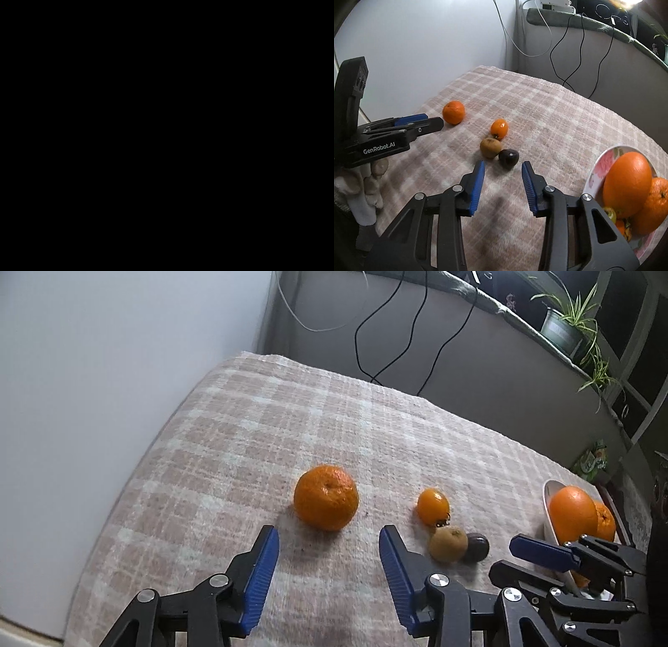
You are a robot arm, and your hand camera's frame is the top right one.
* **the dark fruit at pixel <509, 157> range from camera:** 147mm
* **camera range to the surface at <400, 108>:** 235mm
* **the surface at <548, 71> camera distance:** 490mm
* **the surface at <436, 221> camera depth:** 110mm
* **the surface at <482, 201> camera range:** 127mm
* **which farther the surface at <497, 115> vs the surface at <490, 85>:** the surface at <490, 85>
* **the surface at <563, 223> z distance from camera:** 47mm
